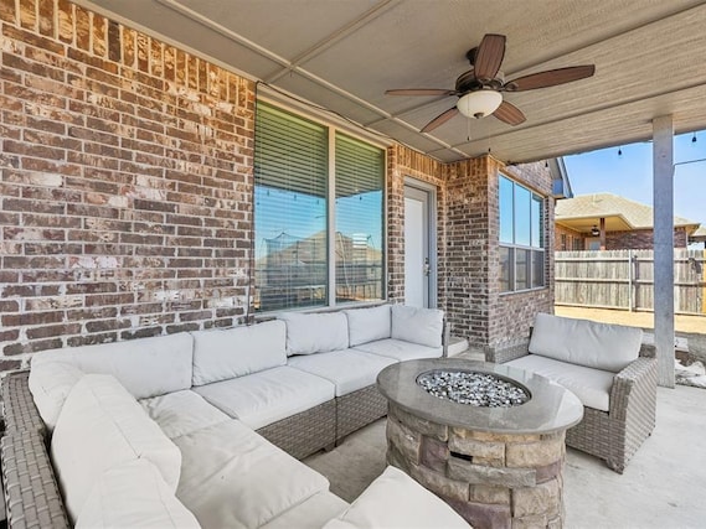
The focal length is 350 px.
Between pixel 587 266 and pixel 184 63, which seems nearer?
pixel 184 63

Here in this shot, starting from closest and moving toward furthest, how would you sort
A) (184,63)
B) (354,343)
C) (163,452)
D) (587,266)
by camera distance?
(163,452) → (184,63) → (354,343) → (587,266)

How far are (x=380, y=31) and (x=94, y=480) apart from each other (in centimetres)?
272

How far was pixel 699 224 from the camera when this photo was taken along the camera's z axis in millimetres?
11753

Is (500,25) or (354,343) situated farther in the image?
(354,343)

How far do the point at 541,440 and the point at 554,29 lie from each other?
2532 millimetres

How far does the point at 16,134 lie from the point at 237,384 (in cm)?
193

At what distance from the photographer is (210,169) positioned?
2.76 m

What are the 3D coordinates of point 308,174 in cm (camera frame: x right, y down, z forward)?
(-48, -98, 372)

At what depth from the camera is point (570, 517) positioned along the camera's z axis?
5.88ft

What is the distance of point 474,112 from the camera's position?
8.63 feet

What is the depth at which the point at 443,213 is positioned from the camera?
214 inches

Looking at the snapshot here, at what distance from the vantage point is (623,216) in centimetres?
1085

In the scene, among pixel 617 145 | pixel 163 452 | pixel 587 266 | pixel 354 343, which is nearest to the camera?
pixel 163 452

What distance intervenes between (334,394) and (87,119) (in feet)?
7.85

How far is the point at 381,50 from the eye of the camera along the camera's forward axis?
256cm

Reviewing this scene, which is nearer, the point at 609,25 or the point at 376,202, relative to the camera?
the point at 609,25

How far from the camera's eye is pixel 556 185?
769cm

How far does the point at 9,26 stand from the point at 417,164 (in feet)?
13.7

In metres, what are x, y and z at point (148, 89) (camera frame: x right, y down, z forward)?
(-1.44, -1.23, 2.41)

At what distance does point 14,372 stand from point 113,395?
1.26 m

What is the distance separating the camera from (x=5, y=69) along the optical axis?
1883 mm

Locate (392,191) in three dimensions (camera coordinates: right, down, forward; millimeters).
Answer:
(521, -968, 4571)
